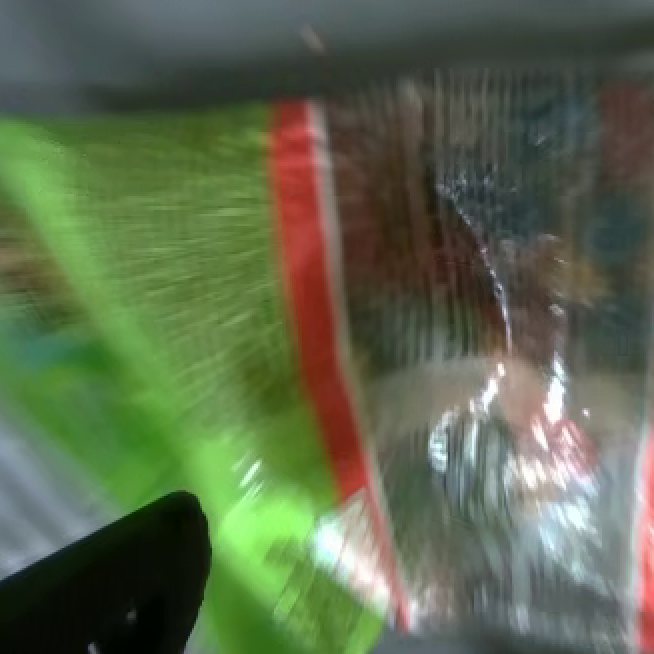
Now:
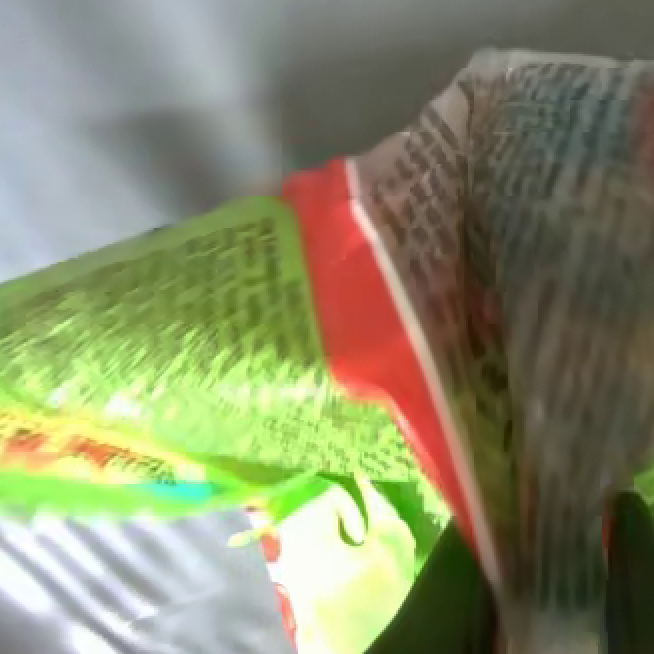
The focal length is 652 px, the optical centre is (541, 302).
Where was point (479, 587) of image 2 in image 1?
on the gripper
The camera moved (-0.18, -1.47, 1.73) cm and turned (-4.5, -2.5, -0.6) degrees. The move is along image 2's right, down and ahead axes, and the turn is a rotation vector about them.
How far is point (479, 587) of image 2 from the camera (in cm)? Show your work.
In image 1: it moves with the camera, so can't triangulate
Depth ≈ 6.8 cm
